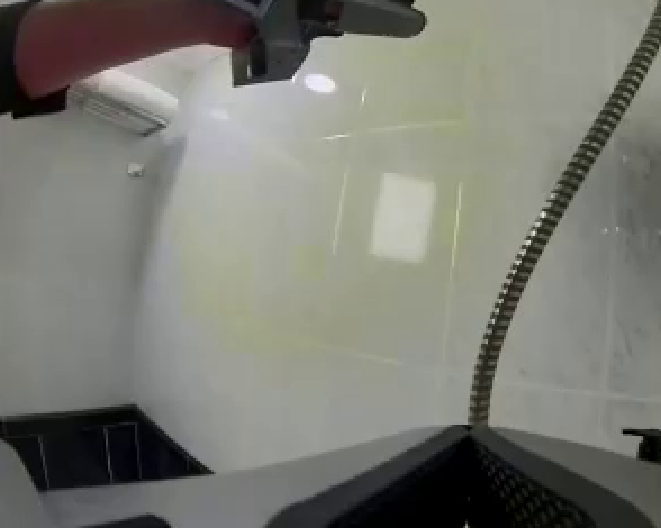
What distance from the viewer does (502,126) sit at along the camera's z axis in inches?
17.80

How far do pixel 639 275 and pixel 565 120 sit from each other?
0.254m

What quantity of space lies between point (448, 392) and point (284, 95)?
75.7cm

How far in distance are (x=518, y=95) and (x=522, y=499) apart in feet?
1.808

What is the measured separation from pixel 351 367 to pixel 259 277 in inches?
11.88

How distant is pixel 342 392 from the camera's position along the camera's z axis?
1.956 ft

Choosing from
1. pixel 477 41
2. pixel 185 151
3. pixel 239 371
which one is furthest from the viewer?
pixel 185 151

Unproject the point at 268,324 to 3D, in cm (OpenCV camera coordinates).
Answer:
(-13.0, 12.4, 74.1)

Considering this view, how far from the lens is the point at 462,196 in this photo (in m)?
0.485

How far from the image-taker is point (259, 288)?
0.772 meters

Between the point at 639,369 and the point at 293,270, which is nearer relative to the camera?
the point at 639,369

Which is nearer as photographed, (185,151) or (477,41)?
(477,41)

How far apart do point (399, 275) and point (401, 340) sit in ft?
0.342

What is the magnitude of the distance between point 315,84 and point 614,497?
0.851 m

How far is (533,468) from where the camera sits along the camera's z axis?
67 millimetres

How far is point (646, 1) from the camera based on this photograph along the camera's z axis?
0.979 feet

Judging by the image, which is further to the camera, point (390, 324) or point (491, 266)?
point (390, 324)

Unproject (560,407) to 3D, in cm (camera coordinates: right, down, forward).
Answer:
(28.5, 19.9, 35.5)

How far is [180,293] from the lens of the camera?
1.016 metres

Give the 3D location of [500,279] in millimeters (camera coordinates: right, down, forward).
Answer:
(231, 24, 431)

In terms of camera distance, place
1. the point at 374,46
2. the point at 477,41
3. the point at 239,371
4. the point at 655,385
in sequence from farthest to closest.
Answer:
the point at 239,371 → the point at 374,46 → the point at 477,41 → the point at 655,385

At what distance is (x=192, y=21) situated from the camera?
10.57 inches

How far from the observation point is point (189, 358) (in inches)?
37.54
